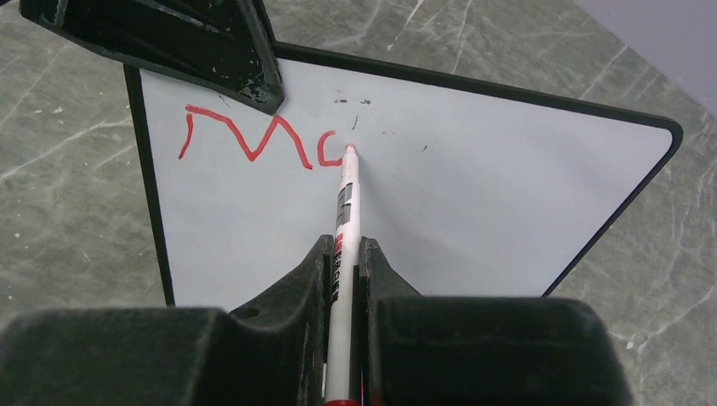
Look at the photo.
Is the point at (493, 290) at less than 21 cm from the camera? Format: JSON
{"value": false}
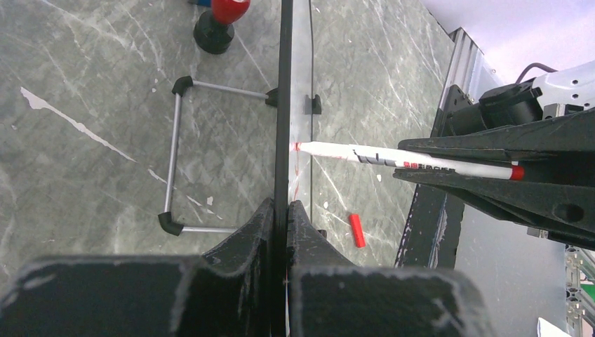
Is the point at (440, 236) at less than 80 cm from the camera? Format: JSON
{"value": true}
